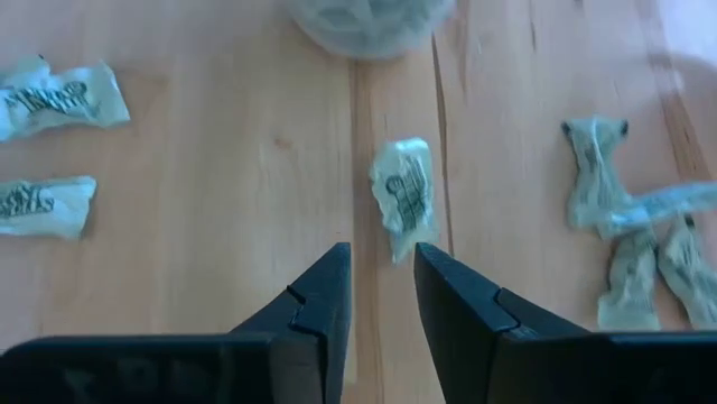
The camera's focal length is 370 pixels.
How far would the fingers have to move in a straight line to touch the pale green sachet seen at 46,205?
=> 14.9 cm
